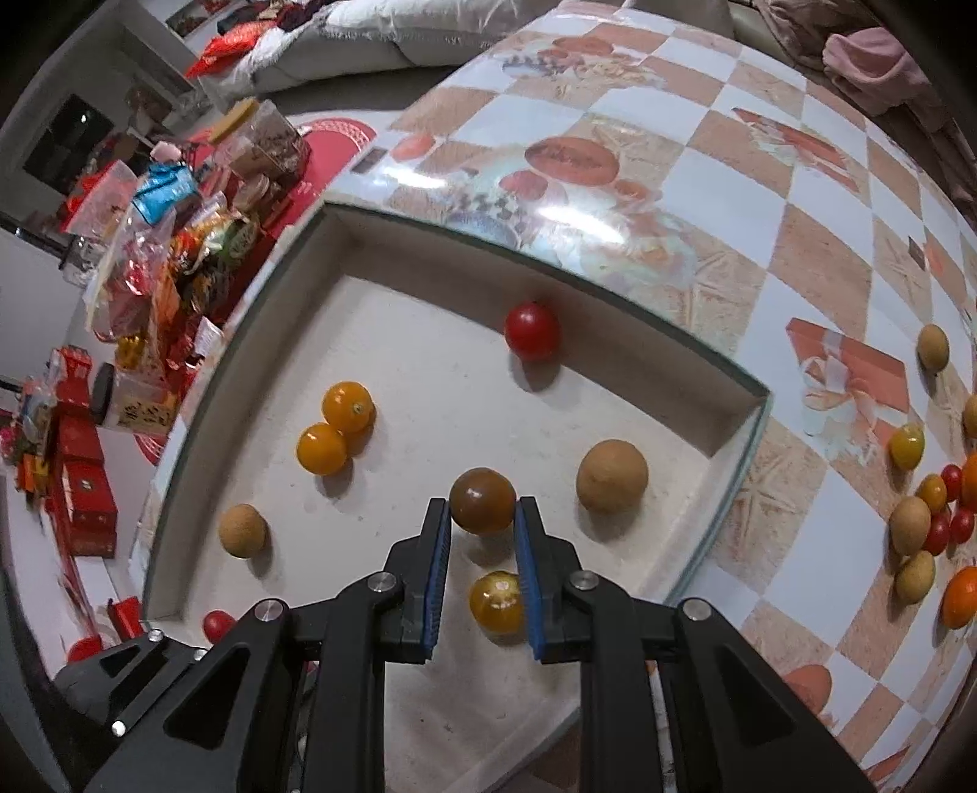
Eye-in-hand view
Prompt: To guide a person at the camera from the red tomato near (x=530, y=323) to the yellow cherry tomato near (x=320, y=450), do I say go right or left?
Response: left

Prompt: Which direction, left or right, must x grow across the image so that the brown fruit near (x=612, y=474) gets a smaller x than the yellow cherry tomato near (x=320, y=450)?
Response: left

